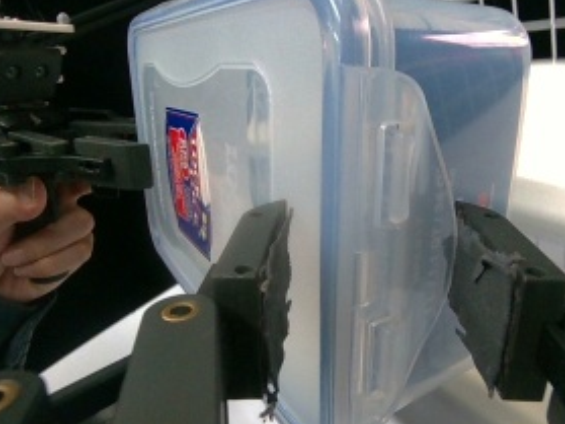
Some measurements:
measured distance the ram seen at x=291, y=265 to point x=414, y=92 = no ram in view
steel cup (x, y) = not visible
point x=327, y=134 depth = 3 in
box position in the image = x=302, y=179
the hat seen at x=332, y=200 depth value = can't see any hat
